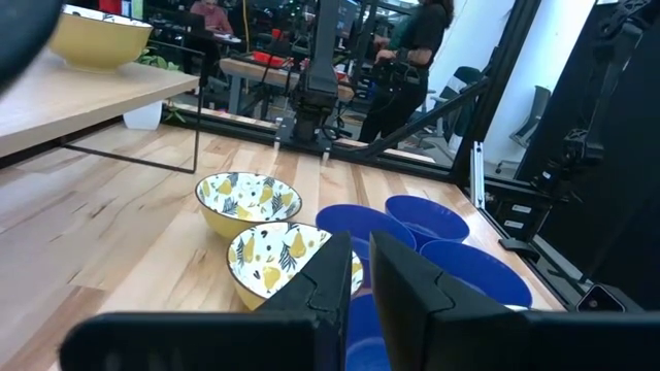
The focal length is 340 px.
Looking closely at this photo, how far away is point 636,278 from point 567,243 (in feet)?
1.791

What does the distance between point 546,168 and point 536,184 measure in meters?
0.047

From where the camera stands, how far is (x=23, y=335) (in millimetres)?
243

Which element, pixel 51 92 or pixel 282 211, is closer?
pixel 51 92

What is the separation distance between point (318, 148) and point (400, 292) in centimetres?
68.1

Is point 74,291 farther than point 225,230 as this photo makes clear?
No

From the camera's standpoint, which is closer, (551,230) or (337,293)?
(337,293)

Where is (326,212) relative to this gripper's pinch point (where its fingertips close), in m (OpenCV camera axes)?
(-0.018, 0.012, 0.334)

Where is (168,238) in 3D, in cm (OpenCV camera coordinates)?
(-18.7, 5.6, 38.0)

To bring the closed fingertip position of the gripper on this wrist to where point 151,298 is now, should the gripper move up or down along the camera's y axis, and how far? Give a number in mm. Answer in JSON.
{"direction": "down", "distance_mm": 80}

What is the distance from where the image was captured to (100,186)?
0.446m

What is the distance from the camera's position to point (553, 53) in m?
3.342

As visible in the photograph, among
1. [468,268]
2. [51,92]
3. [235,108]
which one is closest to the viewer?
[51,92]

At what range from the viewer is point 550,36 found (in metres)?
3.314

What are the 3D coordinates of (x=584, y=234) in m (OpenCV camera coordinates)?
(1.825, 0.328, 2.395)

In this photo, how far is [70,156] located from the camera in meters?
0.504

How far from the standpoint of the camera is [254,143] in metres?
0.739

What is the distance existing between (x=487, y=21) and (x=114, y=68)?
12.778 ft

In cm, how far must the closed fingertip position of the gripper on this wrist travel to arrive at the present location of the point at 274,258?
24.5

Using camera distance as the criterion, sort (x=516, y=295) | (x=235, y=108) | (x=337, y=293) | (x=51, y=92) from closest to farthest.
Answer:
(x=337, y=293) < (x=51, y=92) < (x=516, y=295) < (x=235, y=108)

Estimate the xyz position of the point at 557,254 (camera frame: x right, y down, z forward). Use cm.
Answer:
(176.2, 50.8, 259.2)

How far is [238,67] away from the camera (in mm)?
2050

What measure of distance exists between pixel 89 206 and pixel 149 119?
30.3 cm

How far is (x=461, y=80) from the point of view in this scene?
3576 millimetres

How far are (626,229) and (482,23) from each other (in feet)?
7.886

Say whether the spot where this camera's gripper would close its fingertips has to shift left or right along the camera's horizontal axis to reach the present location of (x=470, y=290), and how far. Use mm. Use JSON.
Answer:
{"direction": "right", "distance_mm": 18}

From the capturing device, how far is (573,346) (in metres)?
0.036
